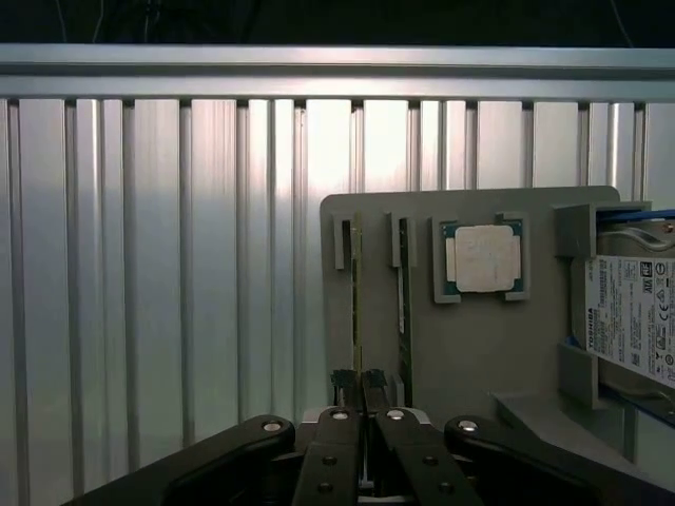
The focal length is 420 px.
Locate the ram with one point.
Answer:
(357, 284)

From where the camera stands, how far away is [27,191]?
28.8 cm

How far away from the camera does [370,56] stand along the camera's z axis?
0.284 meters

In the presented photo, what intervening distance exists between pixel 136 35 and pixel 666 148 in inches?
46.51

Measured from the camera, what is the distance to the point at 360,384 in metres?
0.142

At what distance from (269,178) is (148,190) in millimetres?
85

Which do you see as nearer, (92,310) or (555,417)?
(555,417)

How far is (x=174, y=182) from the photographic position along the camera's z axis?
289 mm

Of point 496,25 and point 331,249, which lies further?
point 496,25

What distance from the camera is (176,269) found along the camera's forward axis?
0.290 metres

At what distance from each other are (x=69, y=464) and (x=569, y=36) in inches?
52.66

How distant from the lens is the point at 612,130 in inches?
11.35

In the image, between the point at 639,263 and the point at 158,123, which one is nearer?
the point at 639,263

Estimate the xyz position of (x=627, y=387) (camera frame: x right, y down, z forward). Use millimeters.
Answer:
(161, 71, 227)

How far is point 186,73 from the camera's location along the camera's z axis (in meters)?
0.286

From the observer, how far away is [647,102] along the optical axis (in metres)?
0.288

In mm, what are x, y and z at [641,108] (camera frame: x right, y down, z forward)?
(216, -106, 290)

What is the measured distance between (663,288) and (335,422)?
0.601 ft
